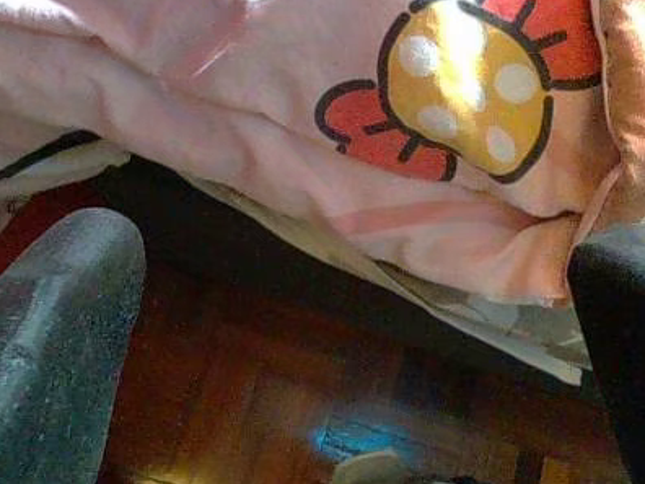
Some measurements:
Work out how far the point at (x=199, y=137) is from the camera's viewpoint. 11.1 in.
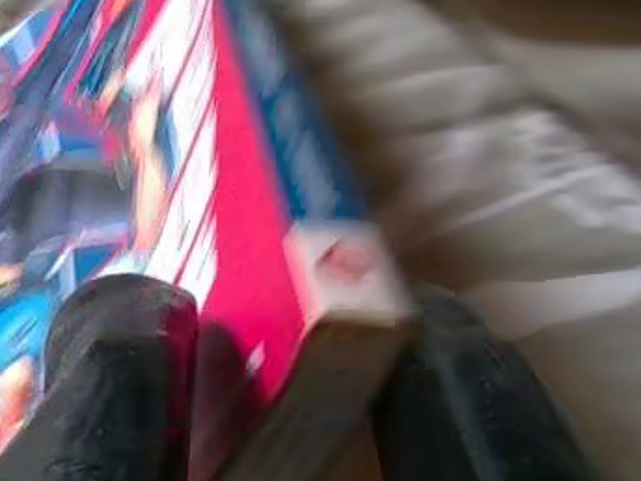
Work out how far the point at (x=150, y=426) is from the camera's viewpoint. 2.4 in.
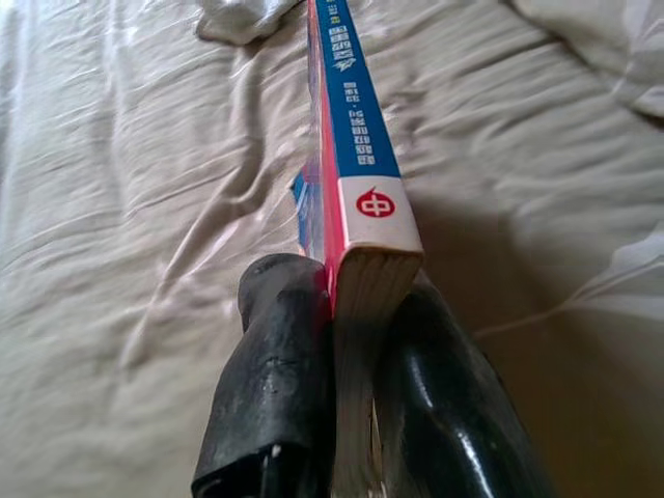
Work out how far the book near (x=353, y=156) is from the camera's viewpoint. 2.8 in.
